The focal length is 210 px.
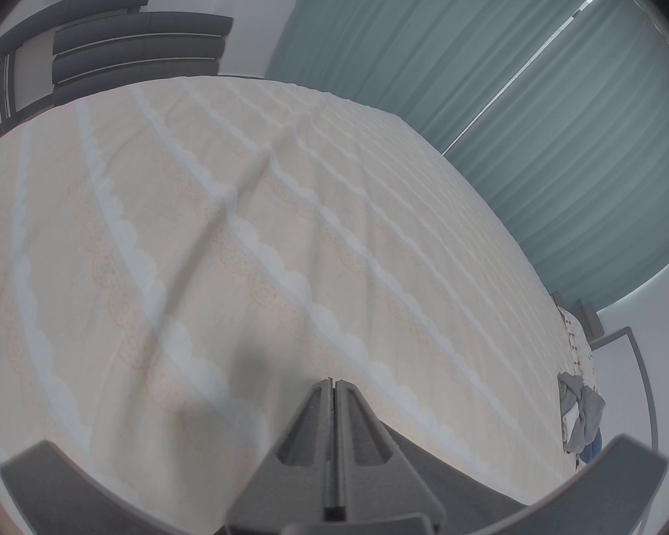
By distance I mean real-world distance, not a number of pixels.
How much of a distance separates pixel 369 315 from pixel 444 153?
4.710ft

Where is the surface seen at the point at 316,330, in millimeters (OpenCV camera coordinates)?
(-12, 40, 129)

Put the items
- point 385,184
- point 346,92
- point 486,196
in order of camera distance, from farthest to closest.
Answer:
point 346,92, point 486,196, point 385,184

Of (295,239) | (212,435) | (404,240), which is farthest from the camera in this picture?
(404,240)

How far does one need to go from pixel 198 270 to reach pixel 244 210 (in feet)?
0.203

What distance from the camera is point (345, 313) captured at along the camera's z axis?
0.480ft

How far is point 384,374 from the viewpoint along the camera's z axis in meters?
0.134

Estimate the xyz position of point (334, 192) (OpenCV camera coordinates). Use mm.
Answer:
(0, -82, 221)

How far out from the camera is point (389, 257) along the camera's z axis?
20.6cm

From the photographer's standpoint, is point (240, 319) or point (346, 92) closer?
point (240, 319)

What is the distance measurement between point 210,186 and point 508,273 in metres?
0.621

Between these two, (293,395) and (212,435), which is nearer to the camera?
(212,435)

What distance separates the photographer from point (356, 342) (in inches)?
5.43

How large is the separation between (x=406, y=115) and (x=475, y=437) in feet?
5.211

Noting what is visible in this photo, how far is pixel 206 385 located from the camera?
0.083 meters

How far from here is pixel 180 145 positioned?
0.156 m

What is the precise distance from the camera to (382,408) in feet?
0.393

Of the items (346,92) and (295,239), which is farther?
(346,92)

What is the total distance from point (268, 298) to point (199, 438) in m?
0.086

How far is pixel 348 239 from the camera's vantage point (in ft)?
0.621

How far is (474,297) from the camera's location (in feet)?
0.860

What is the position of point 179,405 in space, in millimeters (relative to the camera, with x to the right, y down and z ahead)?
(-74, 64, 71)

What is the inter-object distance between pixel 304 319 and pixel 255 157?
0.166 metres
